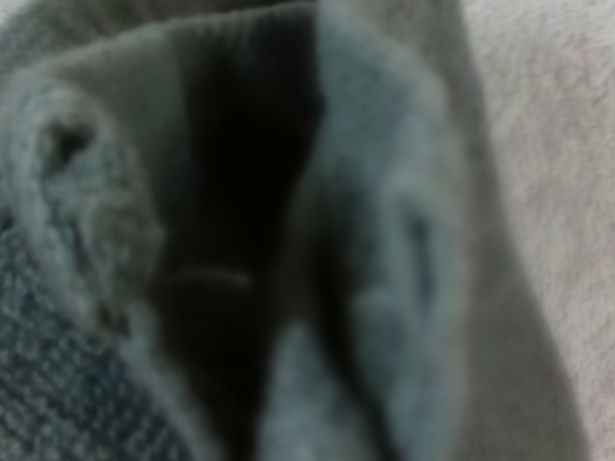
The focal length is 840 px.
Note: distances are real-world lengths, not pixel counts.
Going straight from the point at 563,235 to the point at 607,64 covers 4 cm.
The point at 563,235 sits 22 cm from the camera.
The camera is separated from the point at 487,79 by 21 cm.
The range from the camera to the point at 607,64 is 21 cm.
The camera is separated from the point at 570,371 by 23 cm.
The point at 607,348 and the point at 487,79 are 8 cm apart.
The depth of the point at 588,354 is 22 cm.
